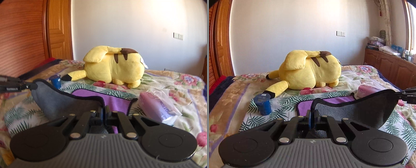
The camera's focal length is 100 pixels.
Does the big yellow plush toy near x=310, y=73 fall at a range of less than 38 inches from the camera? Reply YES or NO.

YES

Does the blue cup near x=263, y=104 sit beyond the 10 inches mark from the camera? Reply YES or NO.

YES

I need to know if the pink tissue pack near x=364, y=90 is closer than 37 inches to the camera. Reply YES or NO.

YES

